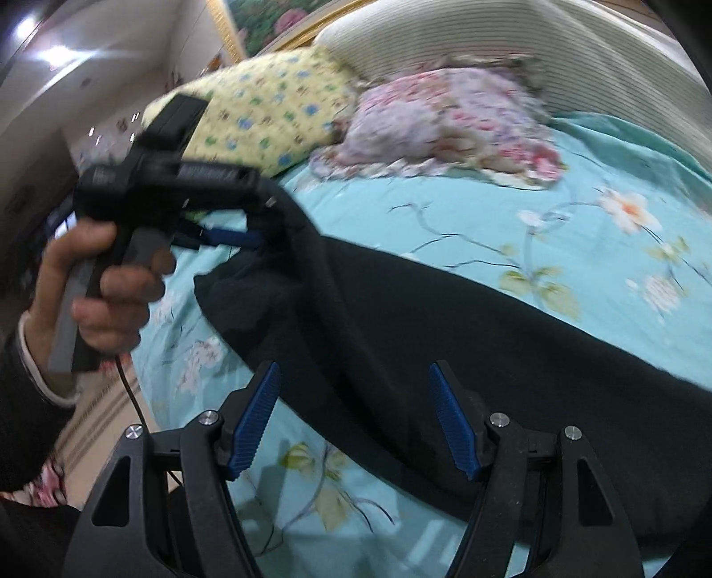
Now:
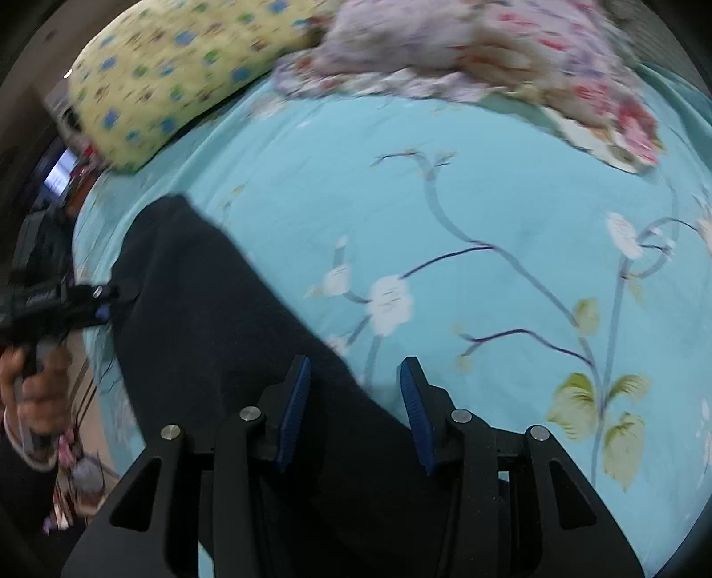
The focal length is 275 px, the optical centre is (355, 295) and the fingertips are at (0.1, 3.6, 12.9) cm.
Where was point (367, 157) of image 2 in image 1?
[383, 209]
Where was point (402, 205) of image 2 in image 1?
[406, 226]
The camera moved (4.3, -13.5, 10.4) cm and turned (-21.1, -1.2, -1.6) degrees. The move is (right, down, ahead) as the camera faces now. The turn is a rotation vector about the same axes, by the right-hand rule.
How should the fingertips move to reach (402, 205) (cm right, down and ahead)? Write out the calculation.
In image 1: (406, 226)
Lens distortion: small
Corrected for the turn = (406, 226) rotated by (21.1, 1.2, 1.6) degrees = (426, 102)
Shift in y = 102 − 205 = -103 px
Pixels from centre = 102 − 295 = -193 px
Depth = (focal length × move down − pixels from centre × move ahead) / shift = (275 × (-13.5) − (-193) × 10.4) / (-103) = (-3712.5 − (-2007.2)) / (-103) = -1705.3 / (-103) = 16.6 cm
Right of the camera ≈ 3.0 cm
Down from the camera ≈ -5.7 cm
From the fingertips = (right, down, depth) − fingertips = (3.0, -5.7, 16.6) − (0.1, 3.6, 12.9) = (2.9, -9.3, 3.7) cm
Between the fingers? no
